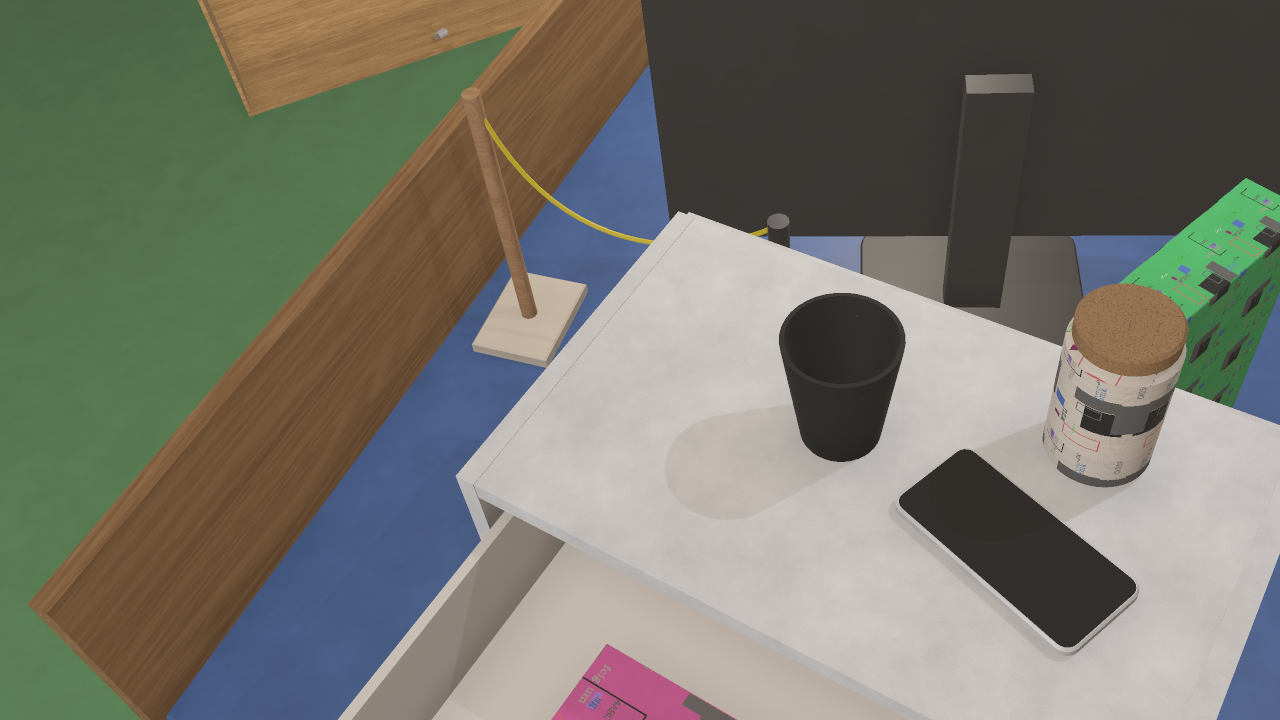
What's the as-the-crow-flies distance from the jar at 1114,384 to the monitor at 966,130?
43.1 cm

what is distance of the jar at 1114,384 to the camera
71.6 cm

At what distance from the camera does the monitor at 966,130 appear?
109.0 cm

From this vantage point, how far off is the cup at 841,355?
83.5 cm

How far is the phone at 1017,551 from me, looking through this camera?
76.6 cm

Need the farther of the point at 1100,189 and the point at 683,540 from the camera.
The point at 1100,189

